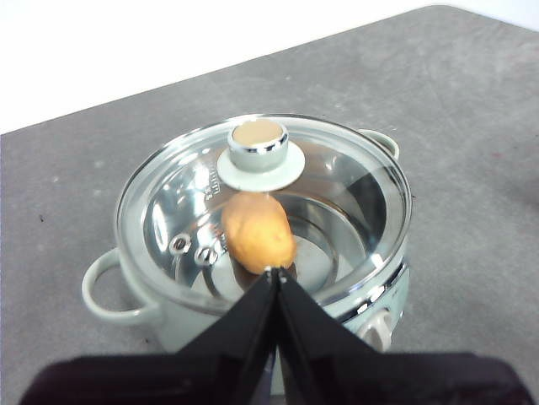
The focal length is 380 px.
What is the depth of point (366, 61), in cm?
80.8
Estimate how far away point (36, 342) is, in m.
0.383
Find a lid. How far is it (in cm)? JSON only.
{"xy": [341, 190], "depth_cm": 40.1}
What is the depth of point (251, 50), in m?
0.833
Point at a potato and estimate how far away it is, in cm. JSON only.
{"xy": [261, 242], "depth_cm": 33.3}
